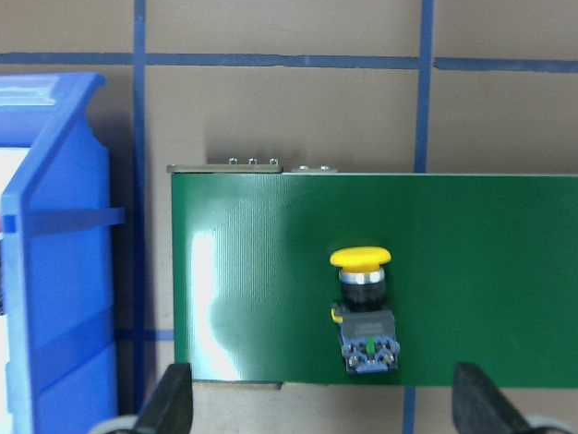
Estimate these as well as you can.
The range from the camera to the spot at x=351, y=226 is 0.300m.
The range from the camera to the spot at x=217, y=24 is 0.361m.
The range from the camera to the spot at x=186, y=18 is 0.362m.
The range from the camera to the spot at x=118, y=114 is 0.370m.
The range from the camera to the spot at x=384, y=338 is 0.286m.
